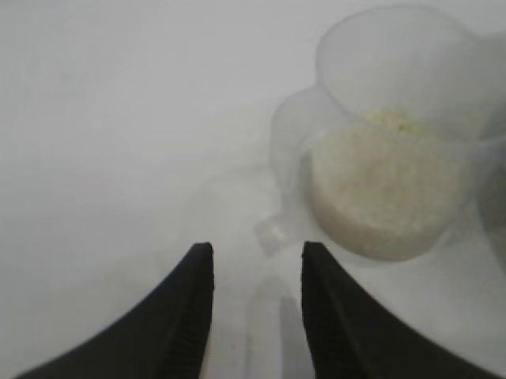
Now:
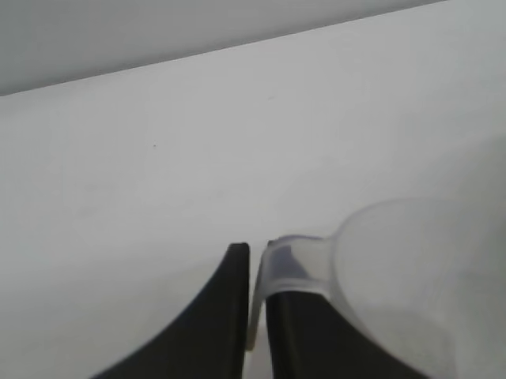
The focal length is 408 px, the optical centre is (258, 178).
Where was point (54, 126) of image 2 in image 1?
[27, 22]
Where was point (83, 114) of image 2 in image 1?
[56, 12]
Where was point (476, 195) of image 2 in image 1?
[416, 95]
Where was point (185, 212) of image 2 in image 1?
[153, 99]
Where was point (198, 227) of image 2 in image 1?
[165, 112]
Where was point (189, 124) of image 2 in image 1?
[160, 26]
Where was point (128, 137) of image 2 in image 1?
[100, 35]
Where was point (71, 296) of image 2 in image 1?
[46, 162]
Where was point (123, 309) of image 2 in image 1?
[94, 173]
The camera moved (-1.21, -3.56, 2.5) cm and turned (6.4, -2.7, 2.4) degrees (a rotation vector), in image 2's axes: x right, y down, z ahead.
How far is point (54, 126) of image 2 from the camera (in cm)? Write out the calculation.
Same point in image 1: (27, 22)
Lens distortion: small
With the camera's turn undone = (27, 22) rotated by (-6.4, 2.7, -2.4) degrees = (54, 84)
Parallax in y = 84 - 126 = -42 px
Pixels from centre = 84 - 178 = -94 px
Depth = (focal length · move down - pixels from centre · move ahead) / parallax = (408 · (-3.56) - (-94) · 2.5) / (-42) = (-1452.48 - (-235)) / (-42) = -1217.48 / (-42) = 29.0 cm
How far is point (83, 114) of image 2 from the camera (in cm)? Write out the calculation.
Same point in image 1: (56, 12)
Lens distortion: small
With the camera's turn undone = (56, 12) rotated by (-6.4, 2.7, -2.4) degrees = (81, 74)
Parallax in y = 74 - 114 = -40 px
Pixels from centre = 74 - 178 = -104 px
Depth = (focal length · move down - pixels from centre · move ahead) / parallax = (408 · (-3.56) - (-104) · 2.5) / (-40) = (-1452.48 - (-260)) / (-40) = -1192.48 / (-40) = 29.8 cm
